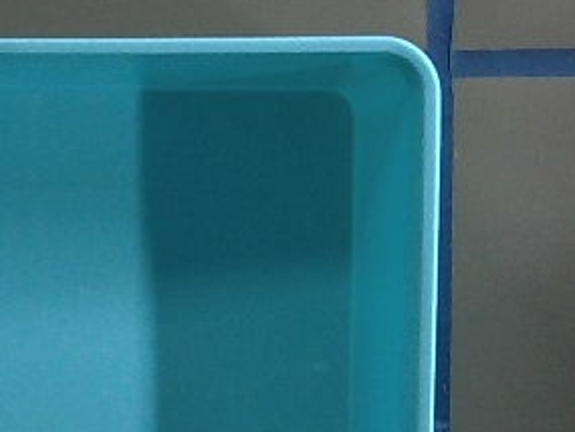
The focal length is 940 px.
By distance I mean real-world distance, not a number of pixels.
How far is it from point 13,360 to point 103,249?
0.055m

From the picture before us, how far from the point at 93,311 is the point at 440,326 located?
12.9 centimetres

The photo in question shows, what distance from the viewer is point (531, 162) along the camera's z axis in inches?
13.78

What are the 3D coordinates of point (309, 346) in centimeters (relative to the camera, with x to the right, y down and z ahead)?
(0.8, 4.8, 35.1)

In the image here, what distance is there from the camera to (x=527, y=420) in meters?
0.360

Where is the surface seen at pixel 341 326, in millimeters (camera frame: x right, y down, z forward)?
(20, 41, 351)

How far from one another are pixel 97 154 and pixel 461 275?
141 mm

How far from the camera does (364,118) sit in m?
0.334

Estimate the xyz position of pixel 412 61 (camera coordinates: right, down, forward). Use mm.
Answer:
(32, -39, 242)

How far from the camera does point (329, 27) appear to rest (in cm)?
34.2

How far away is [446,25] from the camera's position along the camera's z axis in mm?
344

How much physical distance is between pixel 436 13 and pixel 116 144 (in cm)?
12.6

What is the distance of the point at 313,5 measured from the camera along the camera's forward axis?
0.341 metres

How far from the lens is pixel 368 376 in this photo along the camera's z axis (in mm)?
336

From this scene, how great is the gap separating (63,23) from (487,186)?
0.166 meters

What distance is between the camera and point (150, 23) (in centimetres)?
33.9

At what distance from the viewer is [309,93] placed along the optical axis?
0.341m

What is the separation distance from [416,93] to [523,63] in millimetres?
110
